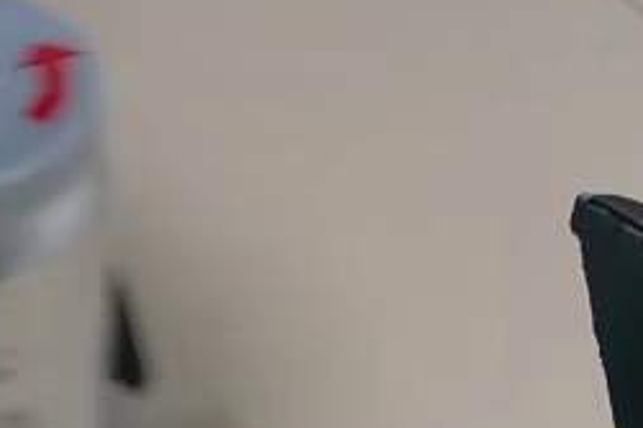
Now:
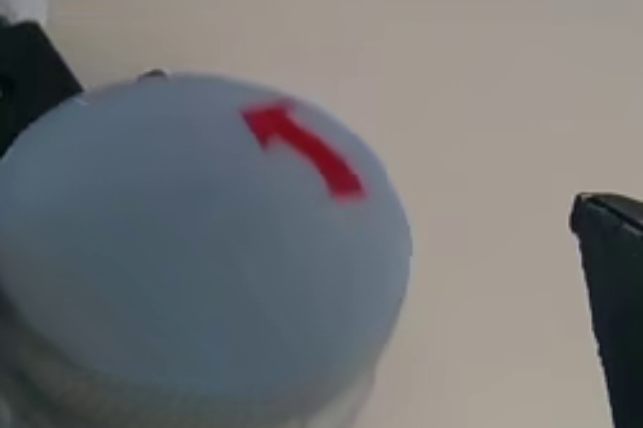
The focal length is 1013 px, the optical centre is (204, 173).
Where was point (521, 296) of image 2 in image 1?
[398, 260]
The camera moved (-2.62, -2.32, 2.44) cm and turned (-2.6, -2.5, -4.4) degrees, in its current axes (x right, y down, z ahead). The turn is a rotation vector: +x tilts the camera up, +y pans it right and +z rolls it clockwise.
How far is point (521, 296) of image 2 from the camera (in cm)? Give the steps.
Match in image 1: (398, 260)
Lens distortion: small
Without the rotation = (398, 260) rotated by (2.6, 2.5, 4.4) degrees = (438, 231)
Disparity in x = 438 - 521 = -83 px
Pixels from centre = 438 - 204 = 234 px
Depth = (focal length · move right - pixels from centre · move ahead) / disparity = (1013 · (-2.62) - 234 · 2.44) / (-83) = (-2654.06 - 570.96) / (-83) = -3225.02 / (-83) = 38.9 cm
